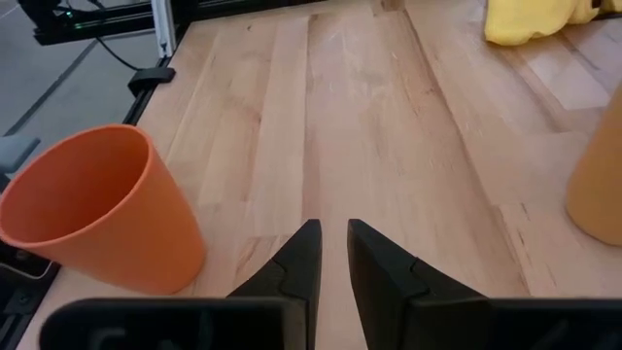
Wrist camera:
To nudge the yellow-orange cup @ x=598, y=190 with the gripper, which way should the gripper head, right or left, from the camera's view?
right
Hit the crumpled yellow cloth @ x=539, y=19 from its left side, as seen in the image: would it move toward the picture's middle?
no
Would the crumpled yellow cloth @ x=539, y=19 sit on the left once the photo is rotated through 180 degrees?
yes
